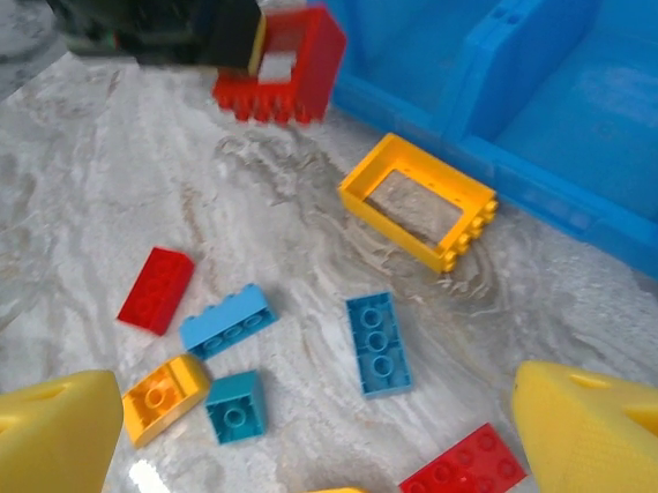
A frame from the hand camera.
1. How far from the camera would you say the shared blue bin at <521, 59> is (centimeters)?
Around 32.0 centimeters.
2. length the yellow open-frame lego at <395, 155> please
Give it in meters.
close to 0.102 meters
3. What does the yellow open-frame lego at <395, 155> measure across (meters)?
Best guess: 0.070 meters.
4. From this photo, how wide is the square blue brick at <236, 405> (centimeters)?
Somewhere near 3.5 centimeters.
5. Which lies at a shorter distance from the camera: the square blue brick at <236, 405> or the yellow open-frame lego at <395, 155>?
Closer: the square blue brick
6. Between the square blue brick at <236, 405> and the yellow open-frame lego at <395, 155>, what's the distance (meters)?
approx 0.225 meters
